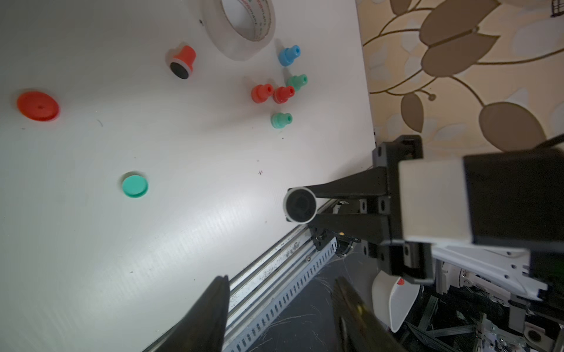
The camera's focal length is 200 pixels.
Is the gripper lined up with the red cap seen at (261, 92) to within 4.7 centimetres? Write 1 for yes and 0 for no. 0
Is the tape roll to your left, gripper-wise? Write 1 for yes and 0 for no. 1
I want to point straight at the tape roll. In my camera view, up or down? Needs to go up.
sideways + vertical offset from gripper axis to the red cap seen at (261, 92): The gripper should go 3.2 centimetres left and 5.7 centimetres up.
